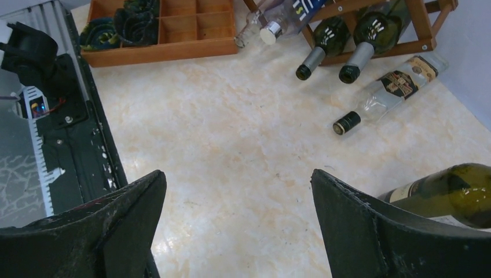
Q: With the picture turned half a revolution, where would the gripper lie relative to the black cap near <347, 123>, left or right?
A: right
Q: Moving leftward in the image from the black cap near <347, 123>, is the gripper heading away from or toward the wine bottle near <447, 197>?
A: away from
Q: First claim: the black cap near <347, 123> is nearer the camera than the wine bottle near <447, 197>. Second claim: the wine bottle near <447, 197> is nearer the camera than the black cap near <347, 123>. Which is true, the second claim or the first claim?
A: the second claim
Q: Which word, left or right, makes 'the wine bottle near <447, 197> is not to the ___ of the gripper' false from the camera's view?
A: right
